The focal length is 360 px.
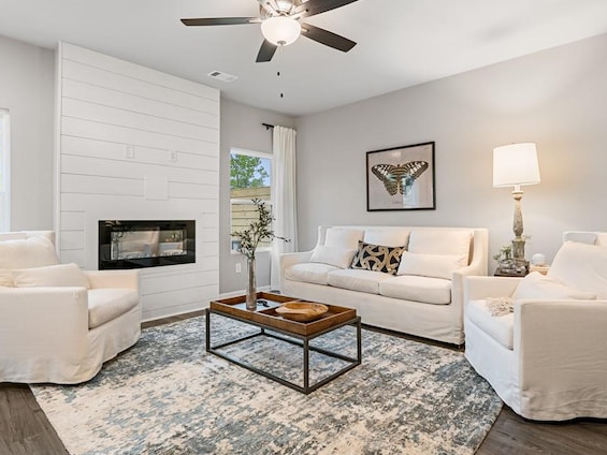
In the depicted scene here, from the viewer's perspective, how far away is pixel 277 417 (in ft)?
6.41

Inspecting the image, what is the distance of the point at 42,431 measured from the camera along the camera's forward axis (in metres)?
1.87

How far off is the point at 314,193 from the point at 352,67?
2.10 meters

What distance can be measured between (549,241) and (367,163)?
2264 mm

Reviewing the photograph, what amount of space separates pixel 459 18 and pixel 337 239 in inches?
103

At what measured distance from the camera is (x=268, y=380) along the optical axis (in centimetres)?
241

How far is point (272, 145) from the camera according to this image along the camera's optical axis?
17.7 ft

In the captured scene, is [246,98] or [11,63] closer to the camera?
[11,63]

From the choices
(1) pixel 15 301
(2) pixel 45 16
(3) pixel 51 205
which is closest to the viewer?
(1) pixel 15 301

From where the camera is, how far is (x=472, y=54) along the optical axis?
3379 millimetres

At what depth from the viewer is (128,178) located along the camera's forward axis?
3.79 metres

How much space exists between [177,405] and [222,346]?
2.79 ft

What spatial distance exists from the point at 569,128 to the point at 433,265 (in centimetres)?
174

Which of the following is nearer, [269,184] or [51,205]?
[51,205]

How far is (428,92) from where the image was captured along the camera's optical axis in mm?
4138

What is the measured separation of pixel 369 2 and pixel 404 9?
286 mm

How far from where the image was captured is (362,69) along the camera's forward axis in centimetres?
378

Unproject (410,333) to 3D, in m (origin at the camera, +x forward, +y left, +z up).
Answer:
(3.23, -0.96, -0.94)

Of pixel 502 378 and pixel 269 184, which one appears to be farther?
pixel 269 184

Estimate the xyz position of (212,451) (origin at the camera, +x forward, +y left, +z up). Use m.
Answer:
(1.69, 0.41, -1.01)

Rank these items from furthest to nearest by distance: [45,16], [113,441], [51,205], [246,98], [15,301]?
[246,98], [51,205], [45,16], [15,301], [113,441]

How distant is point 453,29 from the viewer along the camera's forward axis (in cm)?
292

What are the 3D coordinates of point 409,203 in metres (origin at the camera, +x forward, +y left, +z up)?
(4.35, -1.29, 0.29)
